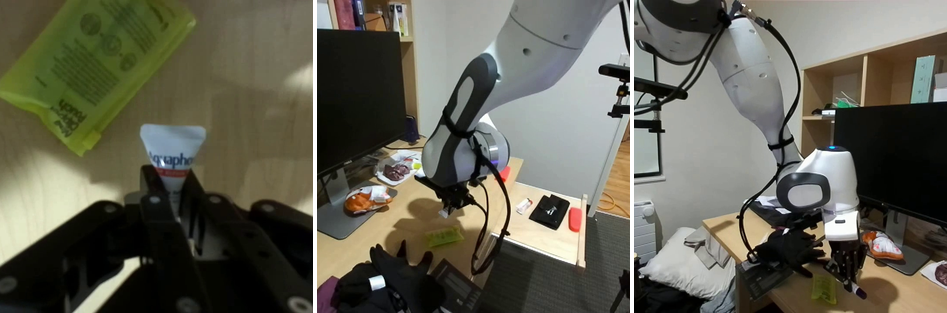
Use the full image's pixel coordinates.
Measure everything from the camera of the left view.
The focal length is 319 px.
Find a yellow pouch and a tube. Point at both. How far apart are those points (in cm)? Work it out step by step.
Yellow pouch: at (101, 65), depth ≈ 15.9 cm
Tube: at (173, 147), depth ≈ 15.1 cm
Difference in the image plane ≈ 5.4 cm
Depth difference = 15.9 - 15.1 = 0.8 cm
Straight-line distance = sqrt(difference in the image plane^2 + depth difference^2) = sqrt(5.4^2 + 0.8^2) = 5.5 cm
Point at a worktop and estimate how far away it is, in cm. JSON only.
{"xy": [13, 203], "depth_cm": 20.0}
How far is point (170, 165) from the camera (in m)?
0.15
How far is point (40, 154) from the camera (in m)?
0.19
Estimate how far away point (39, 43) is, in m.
0.15
